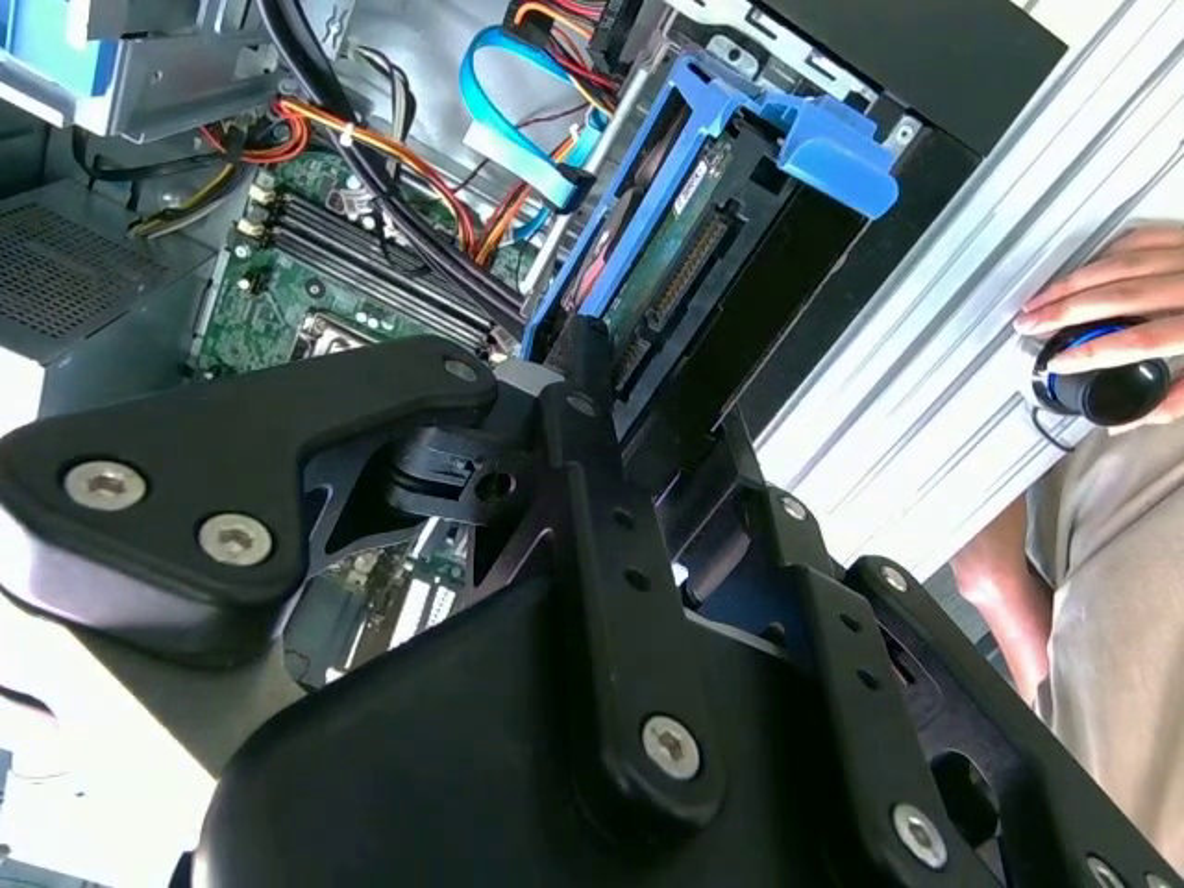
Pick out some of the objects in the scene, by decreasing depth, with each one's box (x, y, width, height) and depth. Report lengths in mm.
green circuit board: [192, 154, 343, 225], 426 mm
orange wire bundle: [200, 105, 111, 60], 347 mm
orange wire bundle: [279, 98, 196, 154], 300 mm
blue ribbon cable: [459, 26, 118, 185], 211 mm
green circuit board: [603, 139, 130, 214], 150 mm

